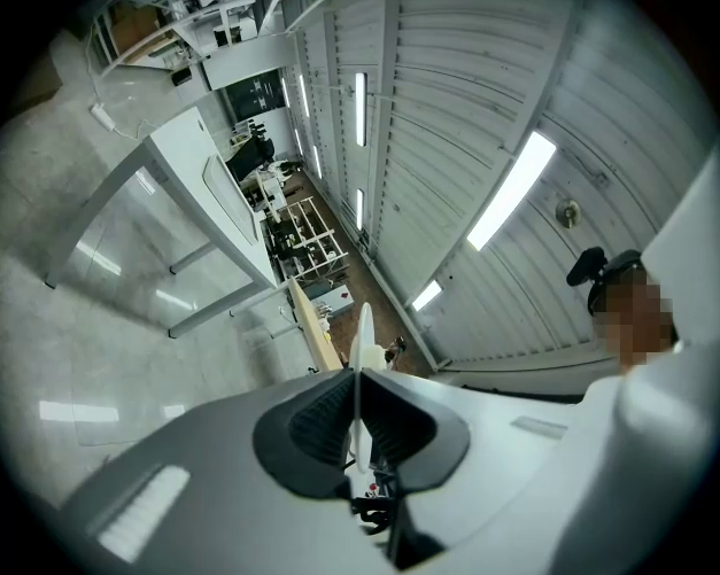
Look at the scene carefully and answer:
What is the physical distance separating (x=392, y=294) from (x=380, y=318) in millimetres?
626

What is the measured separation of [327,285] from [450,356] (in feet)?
10.17

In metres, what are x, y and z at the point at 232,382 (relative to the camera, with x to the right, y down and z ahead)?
(-0.866, 0.653, 0.938)

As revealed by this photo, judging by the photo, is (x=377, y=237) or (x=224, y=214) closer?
(x=224, y=214)

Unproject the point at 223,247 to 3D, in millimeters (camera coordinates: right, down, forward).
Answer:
(-427, -125, 453)

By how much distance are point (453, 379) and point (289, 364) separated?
2825mm

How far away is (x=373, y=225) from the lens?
3.60m

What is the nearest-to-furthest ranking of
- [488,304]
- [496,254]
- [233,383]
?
[233,383]
[496,254]
[488,304]

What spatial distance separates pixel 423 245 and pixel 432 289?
2.442 feet

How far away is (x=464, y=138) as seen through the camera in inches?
45.88

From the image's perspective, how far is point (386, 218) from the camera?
3284 millimetres

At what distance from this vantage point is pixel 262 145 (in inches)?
51.62

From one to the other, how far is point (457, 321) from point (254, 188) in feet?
12.70

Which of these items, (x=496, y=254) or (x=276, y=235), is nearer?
(x=496, y=254)

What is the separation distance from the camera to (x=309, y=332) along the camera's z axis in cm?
119.1

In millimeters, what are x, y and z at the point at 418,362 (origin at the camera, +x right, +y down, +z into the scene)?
(1326, 1696, 3651)

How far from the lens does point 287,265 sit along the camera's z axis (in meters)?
4.06

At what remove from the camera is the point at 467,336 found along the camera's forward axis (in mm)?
2535

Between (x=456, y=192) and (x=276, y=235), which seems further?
(x=276, y=235)

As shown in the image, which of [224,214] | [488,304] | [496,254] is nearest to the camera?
[224,214]

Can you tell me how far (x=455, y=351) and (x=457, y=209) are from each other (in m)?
2.64

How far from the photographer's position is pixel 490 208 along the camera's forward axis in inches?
41.97

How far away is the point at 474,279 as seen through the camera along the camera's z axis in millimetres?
1950
